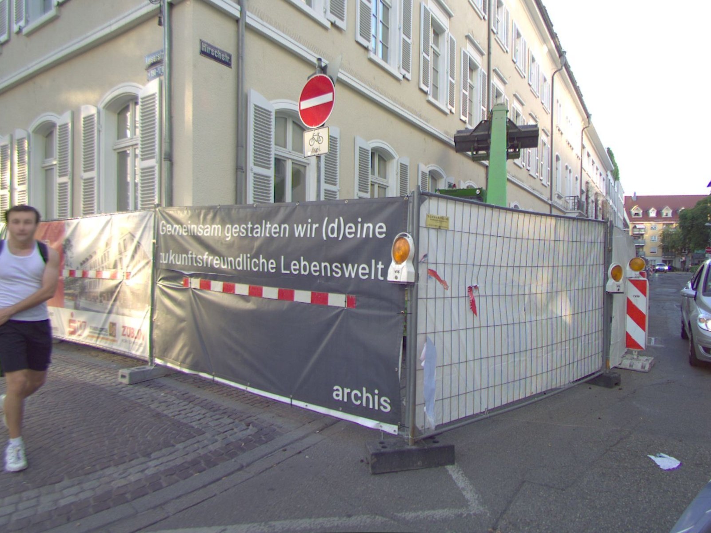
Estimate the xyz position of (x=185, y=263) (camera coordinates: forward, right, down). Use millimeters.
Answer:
(4959, -1875, -37)

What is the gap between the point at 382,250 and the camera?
11.4 ft

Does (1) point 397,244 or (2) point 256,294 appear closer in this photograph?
(1) point 397,244

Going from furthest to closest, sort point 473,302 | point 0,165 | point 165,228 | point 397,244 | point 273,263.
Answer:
point 0,165 → point 165,228 → point 273,263 → point 473,302 → point 397,244

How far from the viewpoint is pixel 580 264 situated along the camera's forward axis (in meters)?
4.91

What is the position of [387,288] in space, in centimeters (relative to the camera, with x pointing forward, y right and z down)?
(345, 26, 17)

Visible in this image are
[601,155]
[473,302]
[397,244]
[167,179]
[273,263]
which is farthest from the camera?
[601,155]

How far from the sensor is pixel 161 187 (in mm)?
6384

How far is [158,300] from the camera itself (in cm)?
528

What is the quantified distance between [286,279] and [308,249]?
39cm

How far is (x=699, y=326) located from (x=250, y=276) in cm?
628

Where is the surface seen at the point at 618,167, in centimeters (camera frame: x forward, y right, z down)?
(6474, 3955, -1430)

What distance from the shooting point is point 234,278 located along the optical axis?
14.8 ft

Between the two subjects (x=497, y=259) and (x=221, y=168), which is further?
(x=221, y=168)

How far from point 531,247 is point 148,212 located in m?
4.45

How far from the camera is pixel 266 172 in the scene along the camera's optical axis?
6982 millimetres

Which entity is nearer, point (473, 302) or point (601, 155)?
point (473, 302)

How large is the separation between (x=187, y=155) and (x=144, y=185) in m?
1.06

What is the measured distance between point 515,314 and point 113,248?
517cm

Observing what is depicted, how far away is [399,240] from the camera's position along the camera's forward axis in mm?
3405

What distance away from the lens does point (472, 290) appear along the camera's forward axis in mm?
3781

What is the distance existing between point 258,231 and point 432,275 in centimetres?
182

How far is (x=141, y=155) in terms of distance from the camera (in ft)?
21.6
